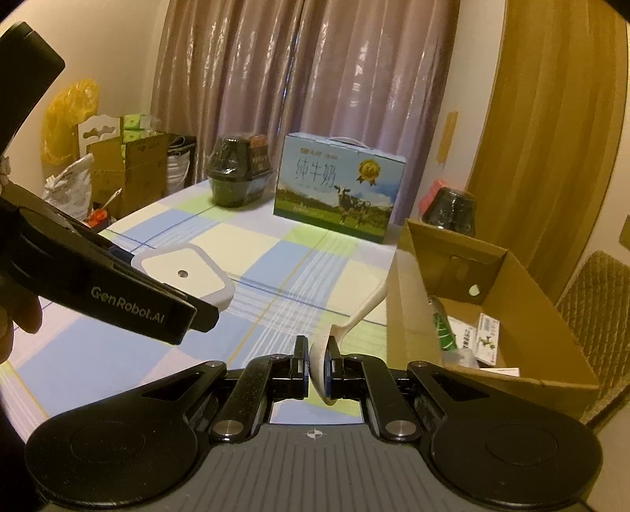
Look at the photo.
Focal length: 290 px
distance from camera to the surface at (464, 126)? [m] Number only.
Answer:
0.806
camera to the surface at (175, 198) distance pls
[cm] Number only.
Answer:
69.4
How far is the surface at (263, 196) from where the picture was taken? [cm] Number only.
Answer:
80.6
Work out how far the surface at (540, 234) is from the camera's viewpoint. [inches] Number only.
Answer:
27.7
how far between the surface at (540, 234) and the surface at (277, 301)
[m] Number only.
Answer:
0.811
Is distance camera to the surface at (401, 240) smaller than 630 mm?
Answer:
yes
